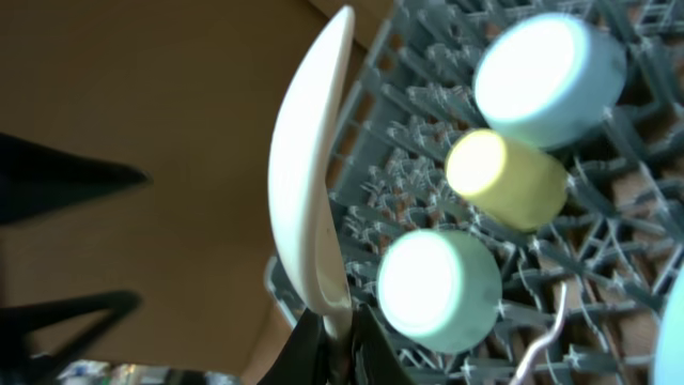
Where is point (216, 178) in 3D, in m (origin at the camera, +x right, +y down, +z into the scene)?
(-0.201, -0.021, 0.569)

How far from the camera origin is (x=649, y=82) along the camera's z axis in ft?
0.92

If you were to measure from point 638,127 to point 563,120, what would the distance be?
78mm

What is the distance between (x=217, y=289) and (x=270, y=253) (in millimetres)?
114

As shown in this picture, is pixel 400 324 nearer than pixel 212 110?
Yes

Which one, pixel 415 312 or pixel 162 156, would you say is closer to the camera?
pixel 415 312

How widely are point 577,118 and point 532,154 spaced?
4.4cm

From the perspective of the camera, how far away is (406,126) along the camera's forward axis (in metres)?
0.53

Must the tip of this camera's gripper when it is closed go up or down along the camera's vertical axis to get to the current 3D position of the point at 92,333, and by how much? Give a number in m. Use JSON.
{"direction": "down", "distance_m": 0.055}

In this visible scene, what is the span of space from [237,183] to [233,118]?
10.9 cm

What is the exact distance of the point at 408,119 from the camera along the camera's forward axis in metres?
0.53

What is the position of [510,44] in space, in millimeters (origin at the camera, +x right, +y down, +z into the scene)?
(160, -137, 322)

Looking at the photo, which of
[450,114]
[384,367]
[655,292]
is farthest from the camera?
[450,114]

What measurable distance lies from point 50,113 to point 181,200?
7.90 inches

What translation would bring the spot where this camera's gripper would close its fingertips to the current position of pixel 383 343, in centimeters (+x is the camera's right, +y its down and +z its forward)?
(0.9, -0.4, -2.6)

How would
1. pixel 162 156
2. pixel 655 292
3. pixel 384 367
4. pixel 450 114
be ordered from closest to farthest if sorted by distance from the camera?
pixel 384 367 → pixel 655 292 → pixel 450 114 → pixel 162 156

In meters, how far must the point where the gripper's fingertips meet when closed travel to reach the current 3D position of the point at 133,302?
0.21

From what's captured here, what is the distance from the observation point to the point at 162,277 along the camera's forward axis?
0.59 m

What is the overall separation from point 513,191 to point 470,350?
16.7cm

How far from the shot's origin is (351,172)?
1.770 feet

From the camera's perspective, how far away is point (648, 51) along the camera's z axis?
274 millimetres

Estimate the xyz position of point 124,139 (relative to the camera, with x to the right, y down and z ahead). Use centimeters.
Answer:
(-30.9, -7.4, 49.6)

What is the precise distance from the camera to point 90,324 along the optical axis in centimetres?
22.5

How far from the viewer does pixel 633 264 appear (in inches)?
10.64

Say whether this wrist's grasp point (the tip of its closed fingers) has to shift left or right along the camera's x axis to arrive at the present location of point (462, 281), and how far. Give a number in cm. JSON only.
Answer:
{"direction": "right", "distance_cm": 10.5}

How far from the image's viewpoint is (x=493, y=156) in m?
0.27
